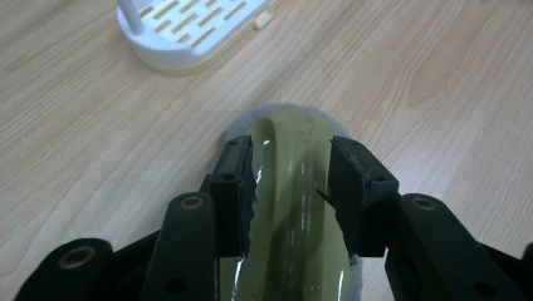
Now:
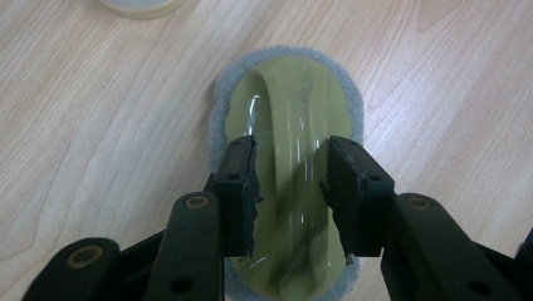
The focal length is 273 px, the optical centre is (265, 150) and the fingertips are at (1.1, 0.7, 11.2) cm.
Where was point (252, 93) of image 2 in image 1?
[261, 138]
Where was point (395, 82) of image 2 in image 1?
[390, 146]
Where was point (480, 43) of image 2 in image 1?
[467, 120]
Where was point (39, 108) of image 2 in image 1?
[66, 138]
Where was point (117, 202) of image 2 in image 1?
[113, 233]
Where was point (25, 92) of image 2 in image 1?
[58, 123]
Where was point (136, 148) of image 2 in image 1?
[143, 182]
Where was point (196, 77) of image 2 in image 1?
[210, 125]
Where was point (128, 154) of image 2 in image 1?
[135, 187]
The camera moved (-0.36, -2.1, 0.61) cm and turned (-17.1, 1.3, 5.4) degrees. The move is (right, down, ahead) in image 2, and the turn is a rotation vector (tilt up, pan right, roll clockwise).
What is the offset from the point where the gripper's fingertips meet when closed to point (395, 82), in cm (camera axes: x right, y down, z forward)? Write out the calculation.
Match in image 1: (390, 146)
Lens distortion: small
Without the rotation = (390, 146) rotated by (17.1, -1.3, -5.4) degrees = (385, 50)
Parallax in y = 50 - 82 = -32 px
Pixels from centre = 50 - 150 = -100 px
Depth = (focal length * move down - pixels from centre * move ahead) / parallax = (273 * (-2.1) - (-100) * 0.61) / (-32) = (-573.3 - (-61)) / (-32) = -512.3 / (-32) = 16.0 cm
Right of the camera = (x - centre x) * depth / focal length = (395 - 265) * 16.0 / 273 = 7.6 cm
Down from the camera = (y - centre y) * depth / focal length = (82 - 150) * 16.0 / 273 = -4.0 cm
From the fingertips = (right, down, depth) - fingertips = (7.6, -4.0, 16.0) - (1.1, 0.7, 11.2) = (6.5, -4.7, 4.8) cm
Between the fingers? no
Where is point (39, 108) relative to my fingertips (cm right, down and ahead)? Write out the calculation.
Match in image 1: (66, 138)
Lens distortion: small
Without the rotation = (66, 138) rotated by (17.1, -1.3, -5.4) degrees = (42, 73)
Parallax in y = 73 - 108 = -35 px
Pixels from centre = 73 - 150 = -77 px
Depth = (focal length * move down - pixels from centre * move ahead) / parallax = (273 * (-2.1) - (-77) * 0.61) / (-35) = (-573.3 - (-46.97)) / (-35) = -526.33 / (-35) = 15.0 cm
Right of the camera = (x - centre x) * depth / focal length = (39 - 265) * 15.0 / 273 = -12.4 cm
Down from the camera = (y - centre y) * depth / focal length = (108 - 150) * 15.0 / 273 = -2.3 cm
From the fingertips = (right, down, depth) - fingertips = (-12.4, -2.3, 15.0) - (1.1, 0.7, 11.2) = (-13.5, -3.0, 3.8) cm
Between the fingers? no
